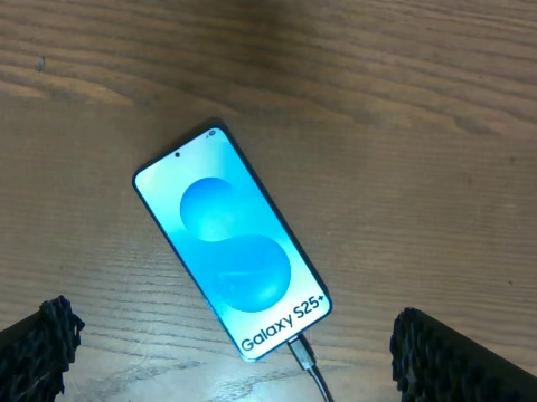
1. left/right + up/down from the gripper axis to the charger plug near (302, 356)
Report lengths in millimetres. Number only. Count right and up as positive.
49, -143
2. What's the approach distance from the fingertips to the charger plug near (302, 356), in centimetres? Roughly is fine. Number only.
11
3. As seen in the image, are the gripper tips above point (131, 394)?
yes
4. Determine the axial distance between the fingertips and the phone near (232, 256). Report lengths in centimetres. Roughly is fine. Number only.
14
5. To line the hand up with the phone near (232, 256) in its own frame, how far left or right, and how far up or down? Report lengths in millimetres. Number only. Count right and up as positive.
-1, -73
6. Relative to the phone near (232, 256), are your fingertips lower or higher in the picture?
lower
